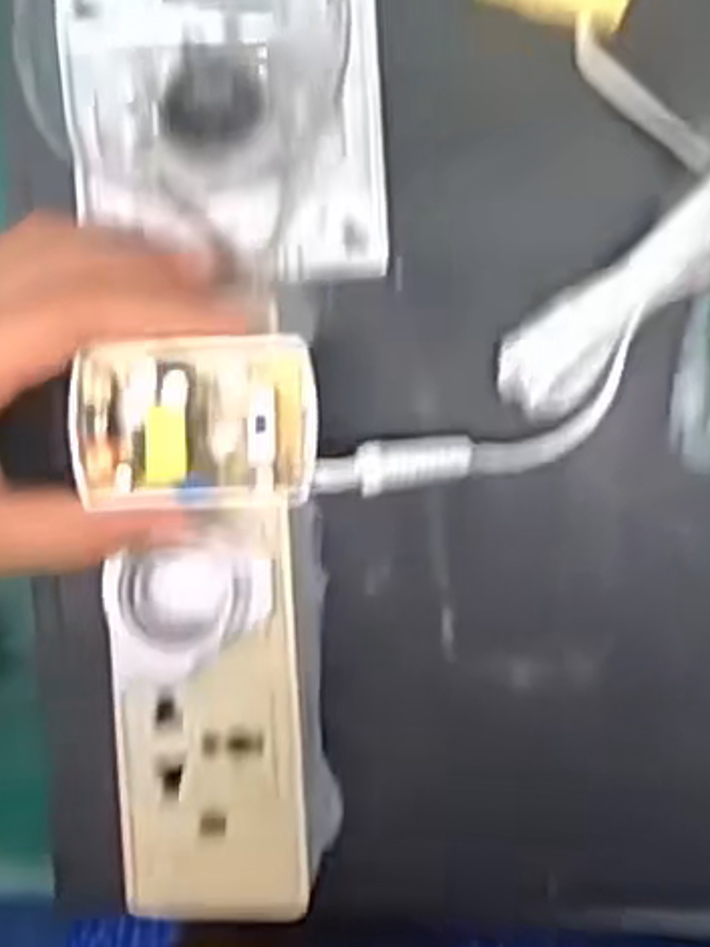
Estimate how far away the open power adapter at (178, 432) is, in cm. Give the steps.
Edge pixels: (69, 421), (318, 421)
Physical size ≈ 6.1 cm
Size in pixels = 318 - 69 = 249 px
Focal length ≈ 1300 px
Depth = focal length × physical size / size in pixels = 1300 × 6.1 / 249 = 31.8 cm
